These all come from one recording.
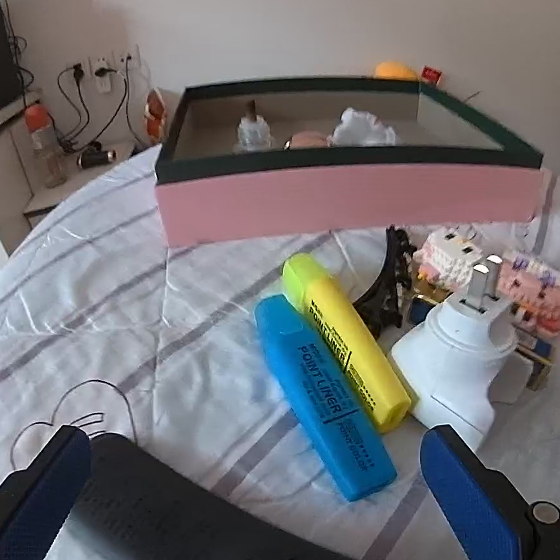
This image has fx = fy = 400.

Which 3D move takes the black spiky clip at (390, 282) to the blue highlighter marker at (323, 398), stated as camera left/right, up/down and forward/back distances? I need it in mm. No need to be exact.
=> 45 millimeters to the left; 48 millimeters down; 51 millimeters back
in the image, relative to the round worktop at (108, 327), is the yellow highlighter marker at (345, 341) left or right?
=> Right
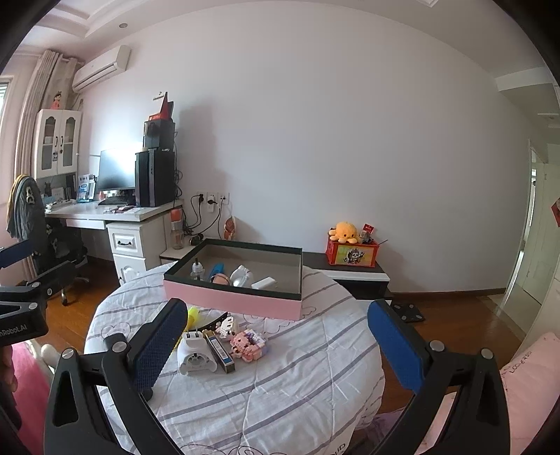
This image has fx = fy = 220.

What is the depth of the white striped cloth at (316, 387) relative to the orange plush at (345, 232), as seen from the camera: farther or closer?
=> Closer
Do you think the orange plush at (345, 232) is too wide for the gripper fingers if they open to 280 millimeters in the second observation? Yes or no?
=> No
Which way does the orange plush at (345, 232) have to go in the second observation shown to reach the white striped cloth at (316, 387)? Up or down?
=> Down
